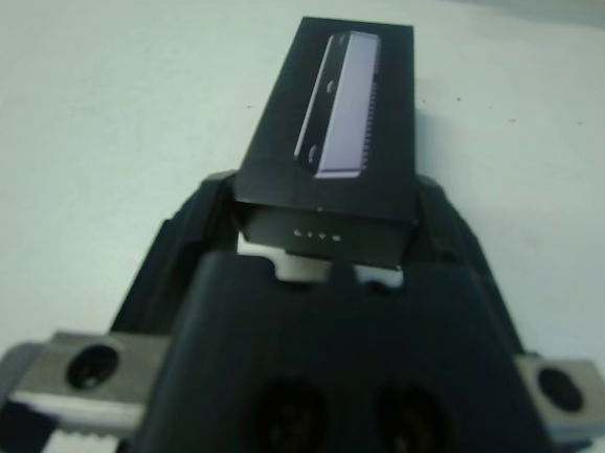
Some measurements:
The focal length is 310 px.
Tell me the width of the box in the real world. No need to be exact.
2 inches
